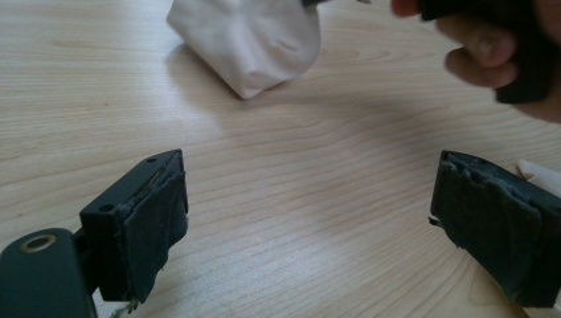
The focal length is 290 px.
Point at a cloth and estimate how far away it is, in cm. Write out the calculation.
Location: (254, 37)
Endpoints: (192, 49), (319, 49)
Size in pixels = 319 - 192 = 127 px
Actual size: about 8.6 cm
Depth = focal length * actual size / size in pixels = 290 * 8.6 / 127 = 19.6 cm
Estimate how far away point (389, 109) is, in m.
0.239
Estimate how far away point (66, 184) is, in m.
0.120
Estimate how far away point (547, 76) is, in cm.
15.0
